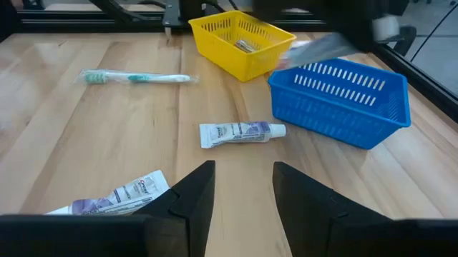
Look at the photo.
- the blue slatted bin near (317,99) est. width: 14.8 cm.
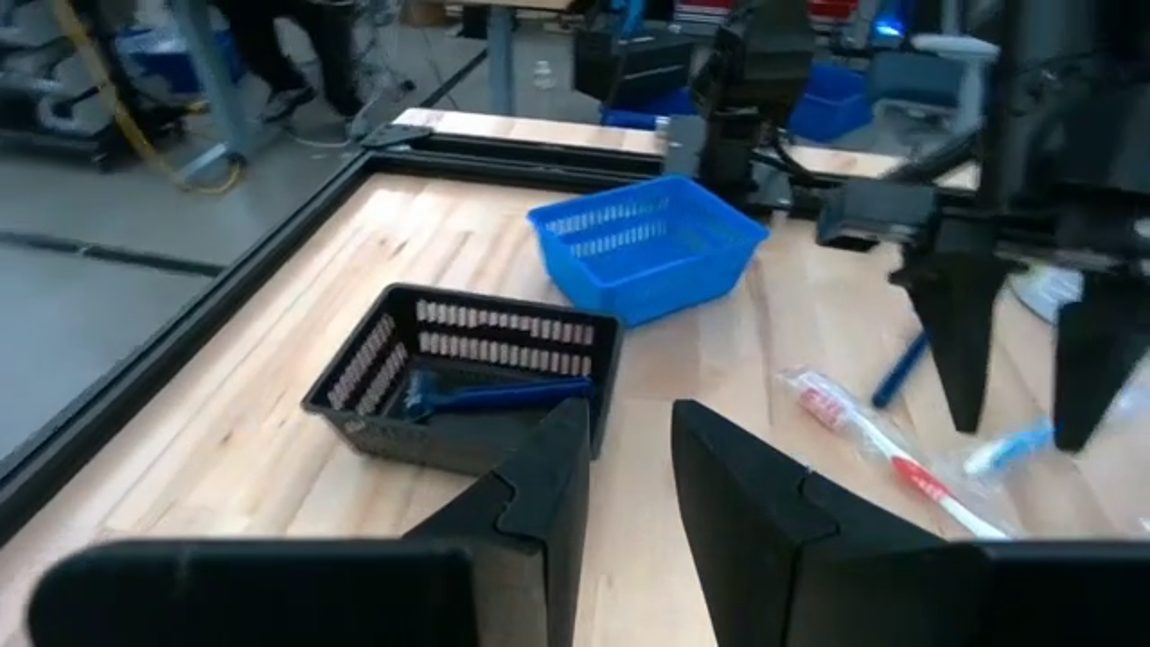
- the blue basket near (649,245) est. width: 16.1 cm.
